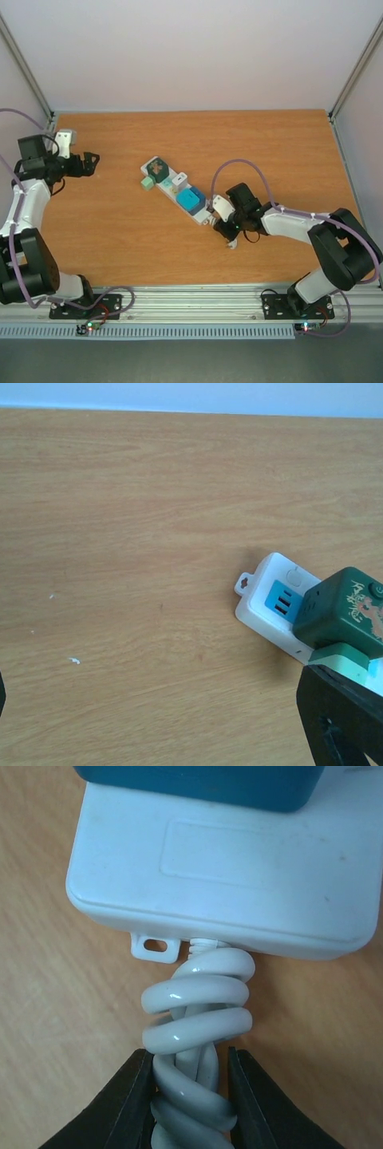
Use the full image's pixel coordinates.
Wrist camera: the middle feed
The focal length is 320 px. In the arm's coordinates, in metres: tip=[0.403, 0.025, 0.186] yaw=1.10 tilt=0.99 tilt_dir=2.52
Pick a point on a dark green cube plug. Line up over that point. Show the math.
Dark green cube plug: at (351, 611)
Spot straight below the gripper: (100, 721)
Gap right in the image ≈ 0.174 m
Gap up in the image ≈ 0.074 m
Image right, in the arm's axes = (cos(yaw), sin(yaw)) = (cos(1.10), sin(1.10)) = (0.454, 0.891)
Image up, in the arm's axes = (-sin(yaw), cos(yaw)) = (-0.891, 0.454)
Move = gap right × image right + gap up × image up = 0.174 × (0.454, 0.891) + 0.074 × (-0.891, 0.454) = (0.013, 0.189) m
New position = tip + move = (0.403, 0.025) + (0.013, 0.189) = (0.416, 0.214) m
Distance to move = √(0.013² + 0.189²) = 0.189 m
Lined up already (within 0.02 m)? 0.189 ≥ 0.02, so no
